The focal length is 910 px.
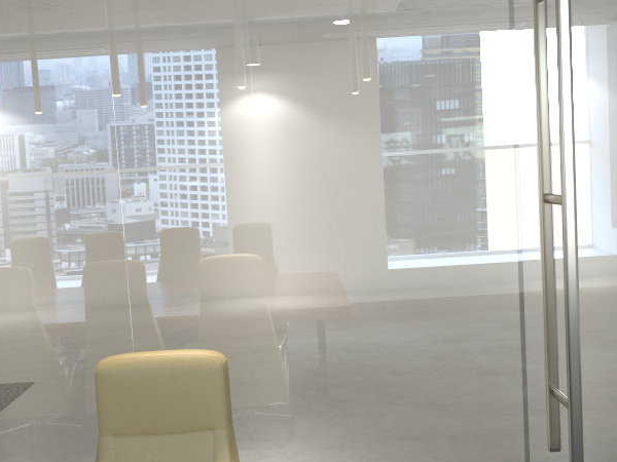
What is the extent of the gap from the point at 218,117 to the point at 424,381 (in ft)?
5.57

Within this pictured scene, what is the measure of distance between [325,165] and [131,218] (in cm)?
101

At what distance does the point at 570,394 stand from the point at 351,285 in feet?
3.94

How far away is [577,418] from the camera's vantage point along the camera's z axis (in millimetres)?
4489

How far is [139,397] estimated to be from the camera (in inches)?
114

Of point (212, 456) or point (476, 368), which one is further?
point (476, 368)

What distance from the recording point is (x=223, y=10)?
14.8 ft

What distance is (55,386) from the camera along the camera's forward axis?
182 inches

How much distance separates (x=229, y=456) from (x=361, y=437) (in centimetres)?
187

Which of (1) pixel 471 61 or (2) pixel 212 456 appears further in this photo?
(1) pixel 471 61

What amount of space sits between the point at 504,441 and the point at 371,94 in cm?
190

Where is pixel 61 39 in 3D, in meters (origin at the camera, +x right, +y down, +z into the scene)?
(-1.22, -0.95, 4.51)

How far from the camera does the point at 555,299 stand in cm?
468

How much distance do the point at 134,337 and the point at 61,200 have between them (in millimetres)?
781

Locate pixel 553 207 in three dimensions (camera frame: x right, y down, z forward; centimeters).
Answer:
(124, -12, 464)

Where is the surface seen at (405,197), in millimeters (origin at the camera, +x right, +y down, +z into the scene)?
(486, -167, 4592)

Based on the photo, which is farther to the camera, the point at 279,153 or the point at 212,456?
the point at 279,153

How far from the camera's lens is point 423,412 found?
4672 mm

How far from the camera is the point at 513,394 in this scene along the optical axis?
467 cm

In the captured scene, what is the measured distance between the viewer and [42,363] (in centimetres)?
462

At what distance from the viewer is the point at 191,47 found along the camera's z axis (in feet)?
14.8
